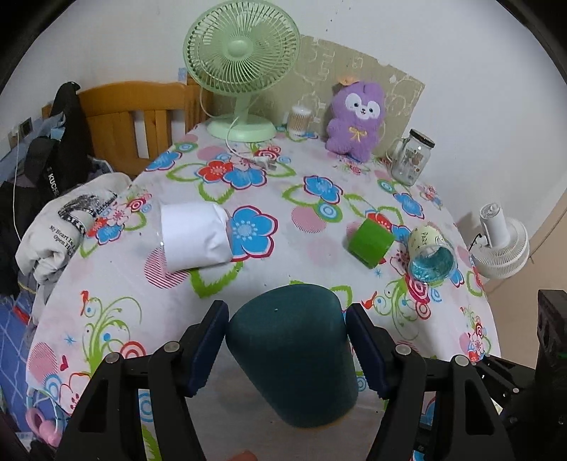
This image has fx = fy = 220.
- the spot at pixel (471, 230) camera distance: 74 cm.
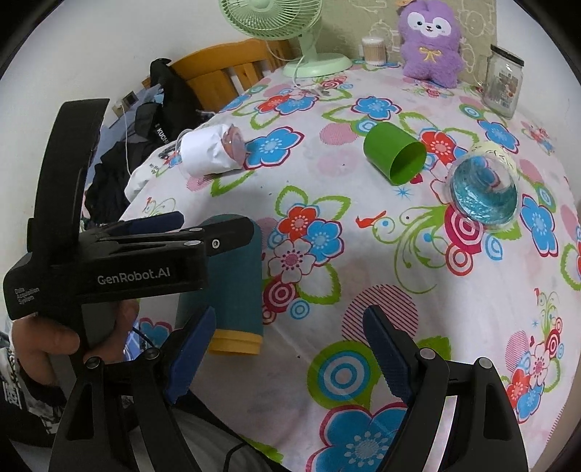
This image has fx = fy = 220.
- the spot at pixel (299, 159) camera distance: 26 cm.
